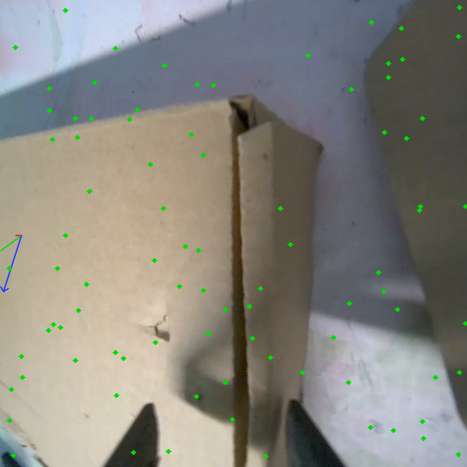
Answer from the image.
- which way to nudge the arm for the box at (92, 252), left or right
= left
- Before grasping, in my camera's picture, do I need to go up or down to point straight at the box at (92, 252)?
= up
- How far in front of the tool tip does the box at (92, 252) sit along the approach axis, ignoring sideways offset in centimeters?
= 4.6
